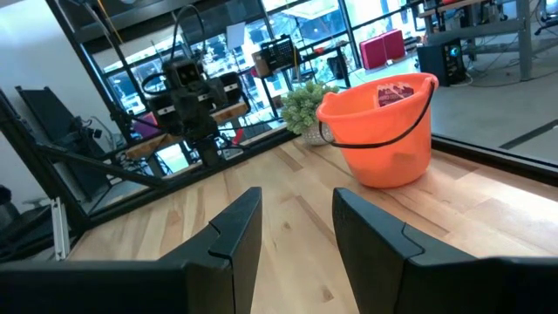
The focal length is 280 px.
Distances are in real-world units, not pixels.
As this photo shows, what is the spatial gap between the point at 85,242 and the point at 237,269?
73.3 centimetres

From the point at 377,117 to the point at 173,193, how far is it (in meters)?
0.563

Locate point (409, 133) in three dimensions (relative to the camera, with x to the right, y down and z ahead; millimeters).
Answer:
(164, -27, 351)

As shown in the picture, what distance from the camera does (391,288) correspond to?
6.4 cm

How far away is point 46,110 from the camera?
121.40 inches

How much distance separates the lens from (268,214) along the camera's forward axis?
466mm

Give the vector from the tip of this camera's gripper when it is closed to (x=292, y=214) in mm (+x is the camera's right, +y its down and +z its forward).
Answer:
(13, 74, 333)

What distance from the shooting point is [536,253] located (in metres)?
0.252

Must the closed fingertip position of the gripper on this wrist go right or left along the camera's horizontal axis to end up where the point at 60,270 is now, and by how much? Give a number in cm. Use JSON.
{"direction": "left", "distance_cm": 3.8}

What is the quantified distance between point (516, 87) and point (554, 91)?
0.333 meters

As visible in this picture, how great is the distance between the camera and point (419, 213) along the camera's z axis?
0.346 meters

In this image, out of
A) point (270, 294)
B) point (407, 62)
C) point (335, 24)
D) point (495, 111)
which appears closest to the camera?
point (270, 294)

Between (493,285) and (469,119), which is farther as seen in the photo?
(469,119)

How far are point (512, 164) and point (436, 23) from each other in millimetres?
3842

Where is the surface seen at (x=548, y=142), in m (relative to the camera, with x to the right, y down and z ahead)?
(1.649, -0.073, 1.707)

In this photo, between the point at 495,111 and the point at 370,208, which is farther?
the point at 495,111

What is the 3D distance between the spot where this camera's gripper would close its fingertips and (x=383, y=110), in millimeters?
258

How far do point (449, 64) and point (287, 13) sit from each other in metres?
2.041

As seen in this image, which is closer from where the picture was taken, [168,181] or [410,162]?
[410,162]

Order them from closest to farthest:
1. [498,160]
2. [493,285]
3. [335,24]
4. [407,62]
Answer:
1. [493,285]
2. [498,160]
3. [335,24]
4. [407,62]

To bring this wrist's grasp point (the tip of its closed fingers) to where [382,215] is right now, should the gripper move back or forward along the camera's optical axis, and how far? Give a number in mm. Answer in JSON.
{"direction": "back", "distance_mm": 29}

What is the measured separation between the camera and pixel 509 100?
2358mm

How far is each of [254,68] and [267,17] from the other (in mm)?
639

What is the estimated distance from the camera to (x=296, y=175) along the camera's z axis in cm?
55.4

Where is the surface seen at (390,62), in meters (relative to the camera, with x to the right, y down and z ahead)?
(1.633, -1.337, 4.092)

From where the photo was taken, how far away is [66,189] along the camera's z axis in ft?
2.258

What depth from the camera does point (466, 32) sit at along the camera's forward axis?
3111 millimetres
